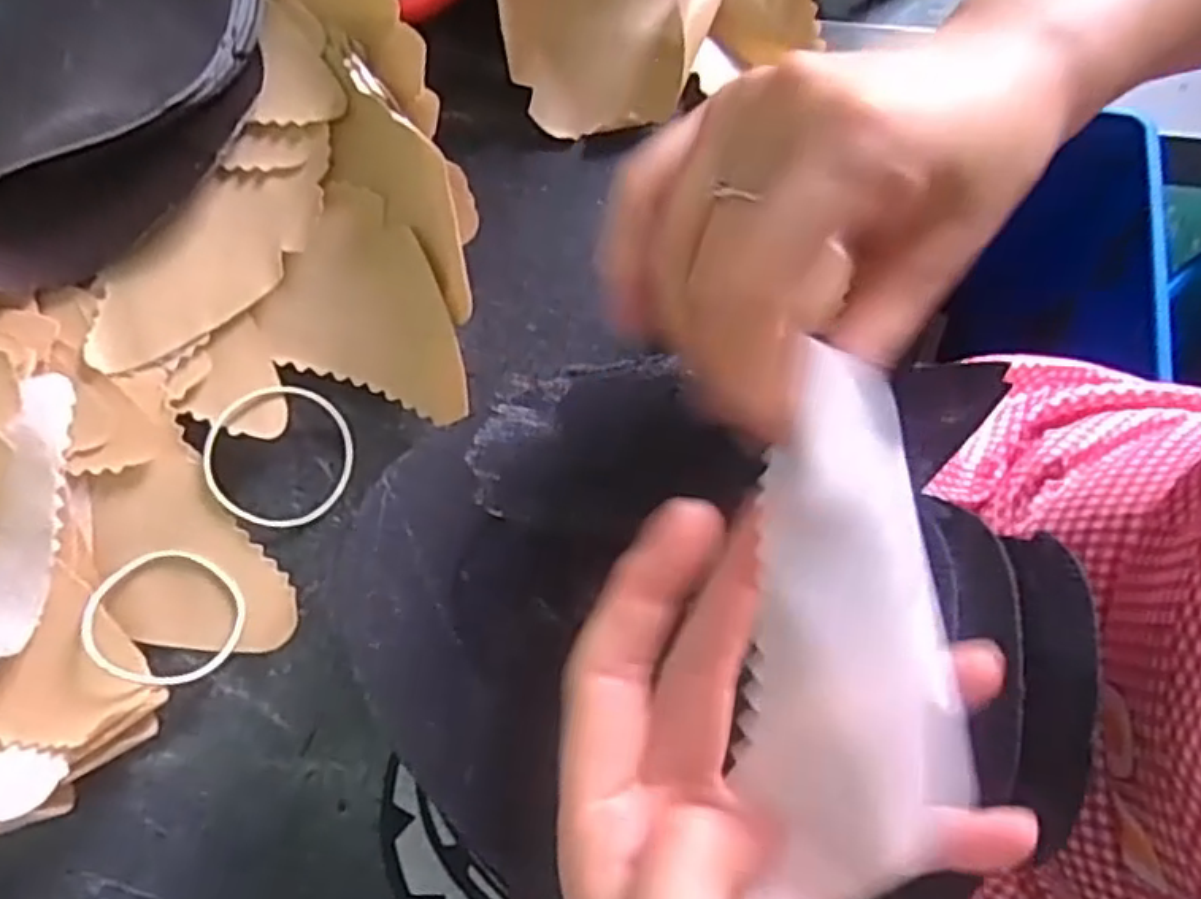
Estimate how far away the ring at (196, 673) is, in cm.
31.1
